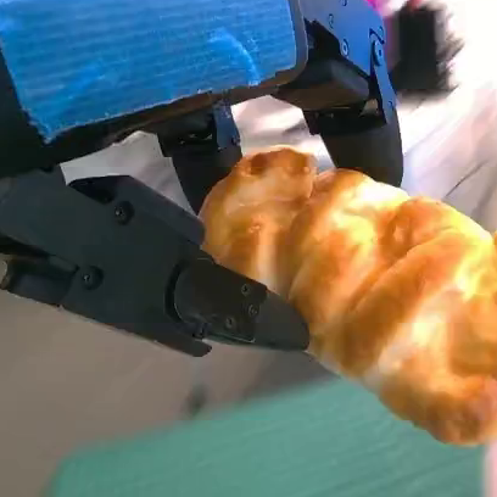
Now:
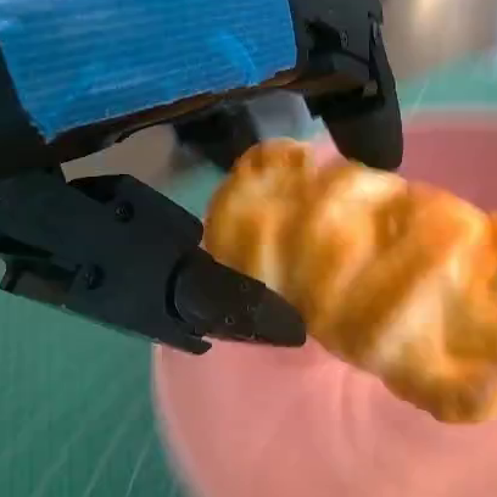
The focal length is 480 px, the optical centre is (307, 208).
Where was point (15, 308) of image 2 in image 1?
[214, 468]
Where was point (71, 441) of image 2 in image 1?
out of view
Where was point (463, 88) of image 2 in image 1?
out of view
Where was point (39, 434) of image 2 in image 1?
out of view
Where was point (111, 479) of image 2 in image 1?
out of view
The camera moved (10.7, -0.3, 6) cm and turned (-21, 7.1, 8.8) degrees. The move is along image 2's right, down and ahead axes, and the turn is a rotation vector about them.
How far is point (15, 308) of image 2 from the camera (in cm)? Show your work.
Match in image 1: (214, 468)
Lens distortion: small
Corrected for the turn = (214, 468) rotated by (21, -7.1, -8.8) degrees = (190, 289)
Parallax in x = 190 − 15 = 175 px
Pixels from centre = 190 − 307 = -117 px
Depth = (focal length × move right − pixels from centre × move ahead) / parallax = (480 × 10.7 − (-117) × 6) / 175 = (5136 − (-702)) / 175 = 5838 / 175 = 33.4 cm
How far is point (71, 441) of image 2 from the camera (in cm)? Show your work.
Match in image 1: out of view, so can't triangulate
Estimated depth ≈ 24.0 cm
